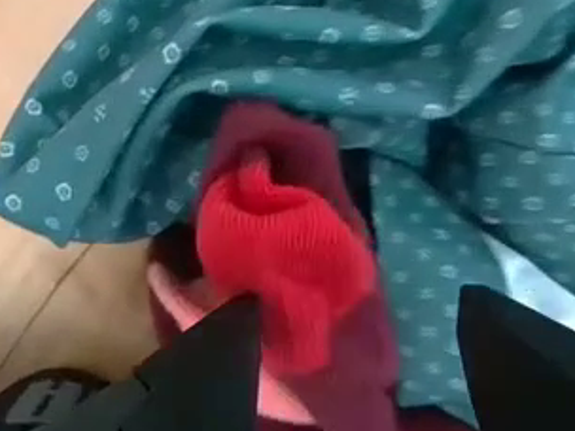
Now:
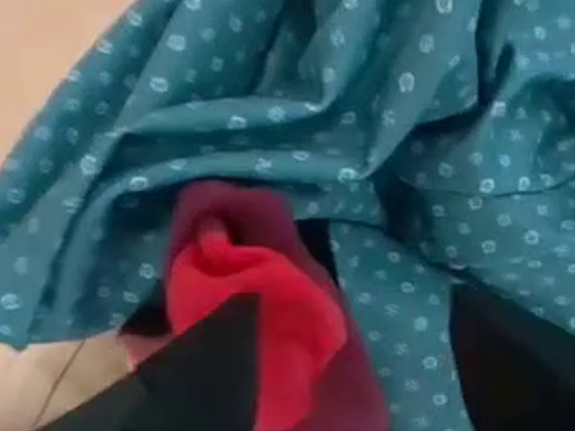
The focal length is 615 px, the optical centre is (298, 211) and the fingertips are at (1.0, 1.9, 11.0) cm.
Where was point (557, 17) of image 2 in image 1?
out of view
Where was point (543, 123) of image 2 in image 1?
out of view
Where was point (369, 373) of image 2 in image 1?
[387, 319]
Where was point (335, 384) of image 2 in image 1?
[352, 330]
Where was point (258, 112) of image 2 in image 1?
[351, 28]
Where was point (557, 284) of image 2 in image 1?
out of view
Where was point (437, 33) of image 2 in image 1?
out of view
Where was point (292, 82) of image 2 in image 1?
[373, 4]
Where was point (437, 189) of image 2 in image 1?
[492, 138]
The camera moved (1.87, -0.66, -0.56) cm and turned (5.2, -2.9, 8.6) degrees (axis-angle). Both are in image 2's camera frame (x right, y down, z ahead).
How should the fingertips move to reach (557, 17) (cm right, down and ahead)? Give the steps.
Match in image 1: out of view, so can't triangulate
Estimated depth ≈ 15.2 cm
Right of the camera = (x − centre x) × depth / focal length = (557 − 298) × 15.2 / 615 = 6.4 cm
Down from the camera = (y − centre y) × depth / focal length = (17 − 211) × 15.2 / 615 = -4.8 cm
From the fingertips = (right, down, depth) − fingertips = (6.4, -4.8, 15.2) − (1.0, 1.9, 11.0) = (5.4, -6.7, 4.2) cm
Would the fingertips close on that exact spot? no
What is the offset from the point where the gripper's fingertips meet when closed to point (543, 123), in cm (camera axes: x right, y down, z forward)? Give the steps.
Match in image 1: out of view, so can't triangulate
Estimated depth ≈ 16.0 cm
Right of the camera = (x − centre x) × depth / focal length = (543 − 298) × 16.0 / 615 = 6.4 cm
Down from the camera = (y − centre y) × depth / focal length = (123 − 211) × 16.0 / 615 = -2.3 cm
From the fingertips = (right, down, depth) − fingertips = (6.4, -2.3, 16.0) − (1.0, 1.9, 11.0) = (5.4, -4.2, 5.0) cm
Would the fingertips close on that exact spot? no
